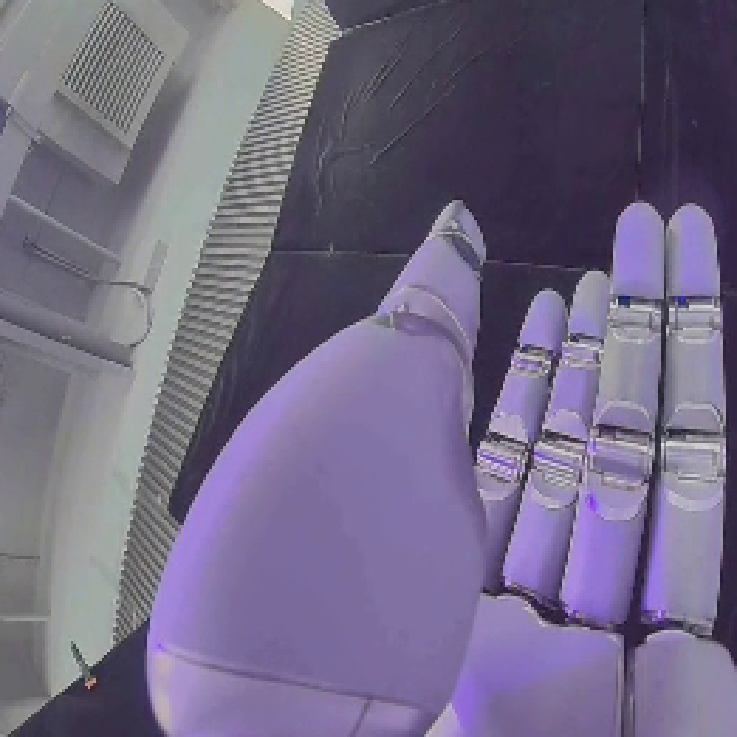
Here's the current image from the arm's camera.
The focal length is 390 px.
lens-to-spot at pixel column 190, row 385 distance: 1.3 m
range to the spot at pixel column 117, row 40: 1.5 m
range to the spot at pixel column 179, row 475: 1.2 m
